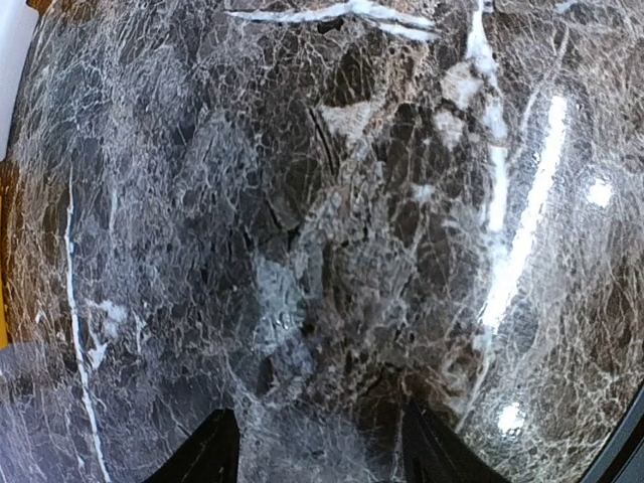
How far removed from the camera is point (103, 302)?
12.7cm

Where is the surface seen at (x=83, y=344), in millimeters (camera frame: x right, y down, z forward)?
(-110, 48, 134)

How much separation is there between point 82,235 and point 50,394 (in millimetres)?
111

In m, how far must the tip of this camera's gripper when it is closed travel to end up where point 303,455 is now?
0.026

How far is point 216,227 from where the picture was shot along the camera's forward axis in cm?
10.9

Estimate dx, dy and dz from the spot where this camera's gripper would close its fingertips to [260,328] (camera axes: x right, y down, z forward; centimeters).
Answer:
(-1.9, -2.7, 1.4)

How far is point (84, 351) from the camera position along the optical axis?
0.441 feet

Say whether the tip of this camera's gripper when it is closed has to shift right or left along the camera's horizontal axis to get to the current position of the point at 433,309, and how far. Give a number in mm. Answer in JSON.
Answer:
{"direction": "right", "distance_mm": 31}

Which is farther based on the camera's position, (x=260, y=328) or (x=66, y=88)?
(x=66, y=88)

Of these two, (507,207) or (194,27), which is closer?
(507,207)

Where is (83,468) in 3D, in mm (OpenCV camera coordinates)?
(-145, 141, 150)

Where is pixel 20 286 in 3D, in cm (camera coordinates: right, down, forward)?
(-17.1, 2.5, 15.0)

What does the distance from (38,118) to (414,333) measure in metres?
0.206

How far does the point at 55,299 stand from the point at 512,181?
7.78 inches

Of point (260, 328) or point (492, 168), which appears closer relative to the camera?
point (492, 168)

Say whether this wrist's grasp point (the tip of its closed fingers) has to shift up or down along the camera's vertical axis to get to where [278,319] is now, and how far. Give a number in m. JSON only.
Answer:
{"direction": "up", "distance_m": 0.030}

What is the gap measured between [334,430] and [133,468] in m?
0.117

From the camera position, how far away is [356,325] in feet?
0.322

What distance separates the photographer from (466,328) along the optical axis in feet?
0.293

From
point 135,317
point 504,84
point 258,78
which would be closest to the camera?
point 504,84

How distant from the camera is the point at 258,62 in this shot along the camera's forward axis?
0.332ft

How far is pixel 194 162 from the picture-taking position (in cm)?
10.9

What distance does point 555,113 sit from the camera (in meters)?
0.078

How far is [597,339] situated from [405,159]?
82 millimetres

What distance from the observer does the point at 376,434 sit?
0.098 meters

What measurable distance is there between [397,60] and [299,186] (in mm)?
48

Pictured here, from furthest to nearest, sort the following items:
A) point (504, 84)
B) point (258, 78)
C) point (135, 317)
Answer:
point (135, 317) > point (258, 78) > point (504, 84)
